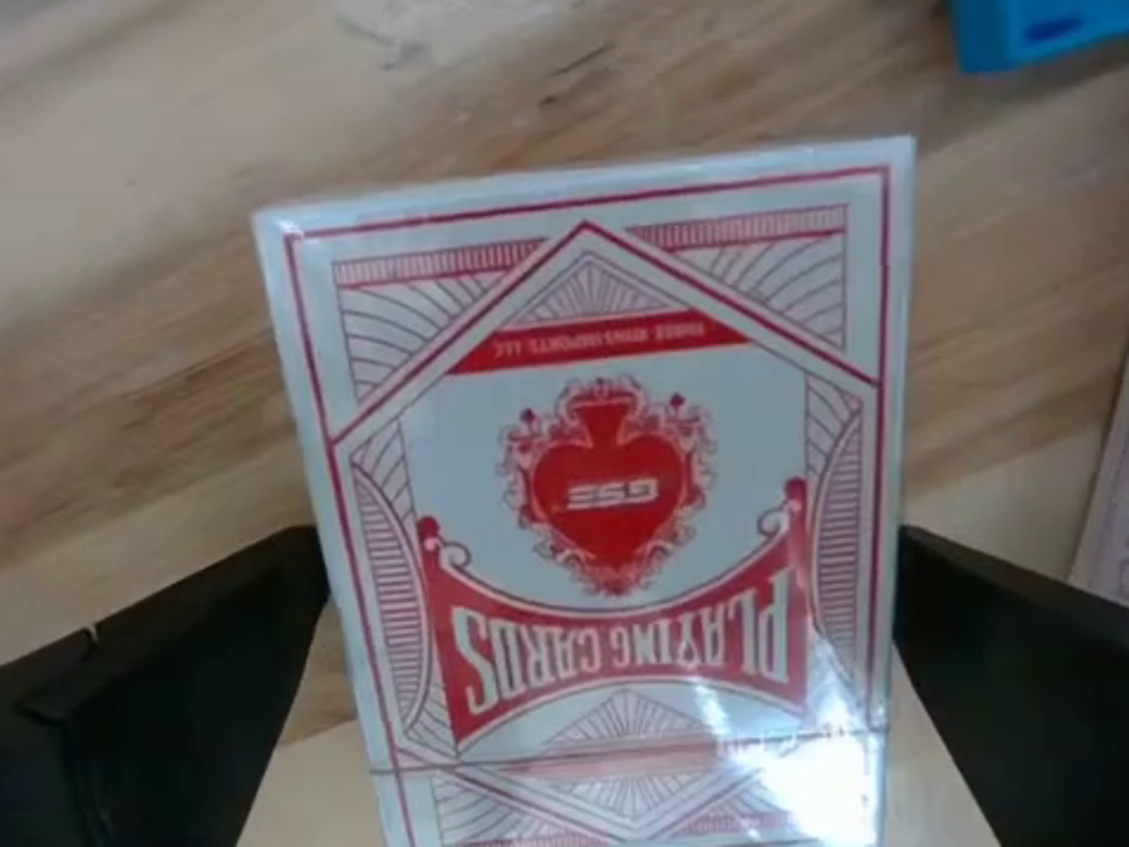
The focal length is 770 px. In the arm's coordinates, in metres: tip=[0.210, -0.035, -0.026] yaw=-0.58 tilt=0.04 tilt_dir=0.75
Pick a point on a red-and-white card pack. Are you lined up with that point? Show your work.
Red-and-white card pack: pixel (591, 511)
Spot straight below the gripper: (607, 568)
Gap right in the picture ~ -0.005 m
Gap up in the picture ~ 0.020 m
Picture right, in the arm's axes = (cos(yaw), sin(yaw)) = (cos(-0.58), sin(-0.58)) = (0.836, -0.548)
Picture up, in the arm's axes = (-sin(yaw), cos(yaw)) = (0.548, 0.836)
Move = gap right * picture right + gap up * picture up = -0.005 * (0.836, -0.548) + 0.020 * (0.548, 0.836) = (0.007, 0.019) m
New position = tip + move = (0.210, -0.035) + (0.007, 0.019) = (0.217, -0.016) m
Distance to move = sqrt(0.007**2 + 0.019**2) = 0.02025 m
Lined up (within 0.02 m)? 0.02025 >= 0.02, so no
